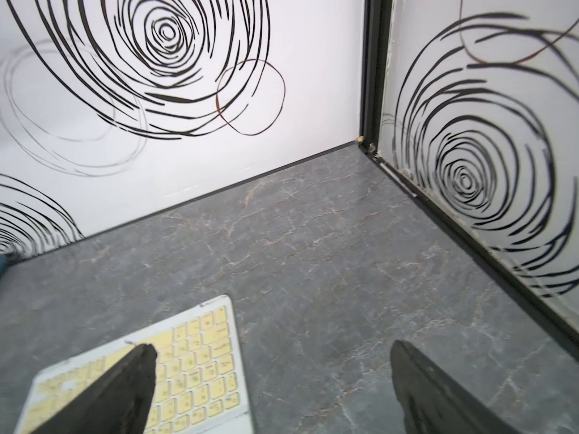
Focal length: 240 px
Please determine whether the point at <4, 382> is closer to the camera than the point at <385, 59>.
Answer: yes
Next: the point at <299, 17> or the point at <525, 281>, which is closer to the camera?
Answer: the point at <525, 281>
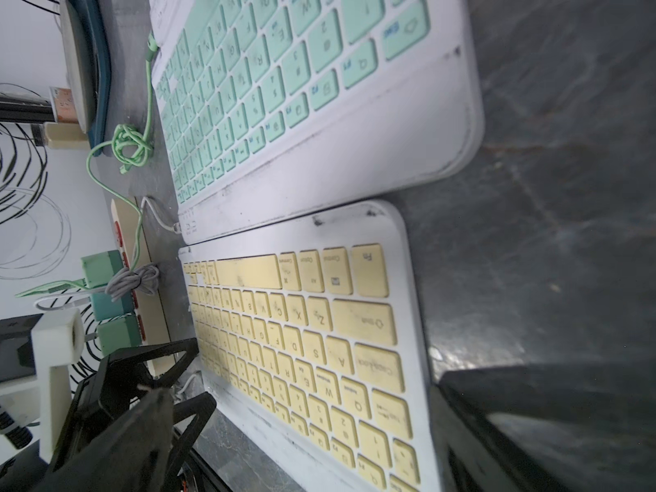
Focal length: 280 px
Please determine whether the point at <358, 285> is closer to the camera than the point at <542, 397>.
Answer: no
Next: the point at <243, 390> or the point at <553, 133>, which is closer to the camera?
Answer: the point at <553, 133>
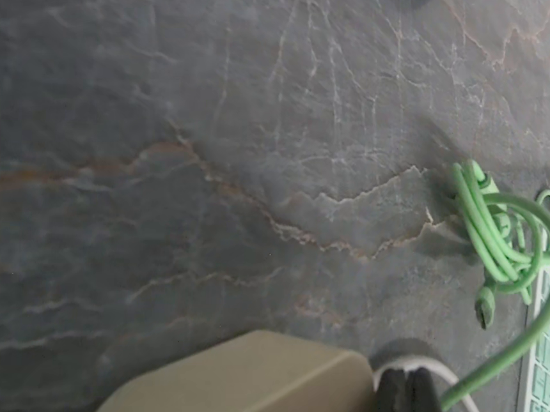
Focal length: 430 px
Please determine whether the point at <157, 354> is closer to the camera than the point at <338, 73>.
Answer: yes
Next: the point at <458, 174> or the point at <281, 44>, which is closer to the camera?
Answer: the point at <281, 44>
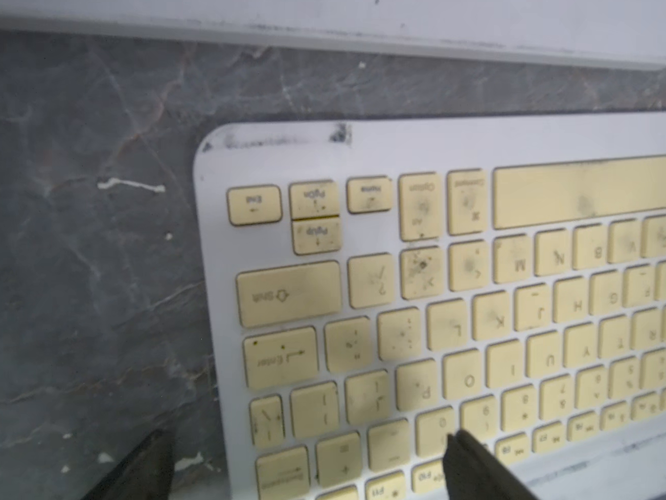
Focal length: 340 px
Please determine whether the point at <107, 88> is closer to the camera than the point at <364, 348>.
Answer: yes
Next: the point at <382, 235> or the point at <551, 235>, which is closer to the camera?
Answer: the point at <382, 235>
